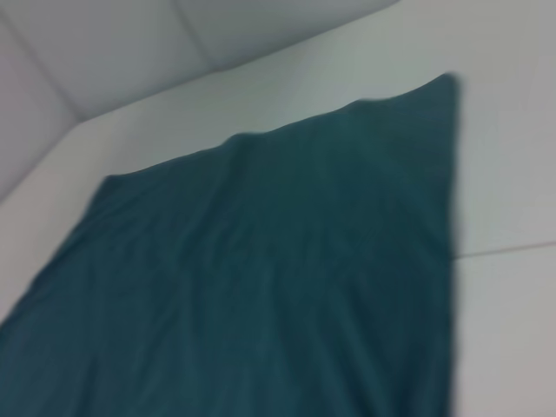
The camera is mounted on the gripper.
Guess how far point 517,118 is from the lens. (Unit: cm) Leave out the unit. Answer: 46.1
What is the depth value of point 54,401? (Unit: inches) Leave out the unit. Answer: 18.0
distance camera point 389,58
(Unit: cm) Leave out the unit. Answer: 68.2
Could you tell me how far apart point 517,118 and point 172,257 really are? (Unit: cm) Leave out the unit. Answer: 35.5
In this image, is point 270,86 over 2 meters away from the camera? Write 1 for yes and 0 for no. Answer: 0
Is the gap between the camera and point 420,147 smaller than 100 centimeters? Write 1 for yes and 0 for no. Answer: 1
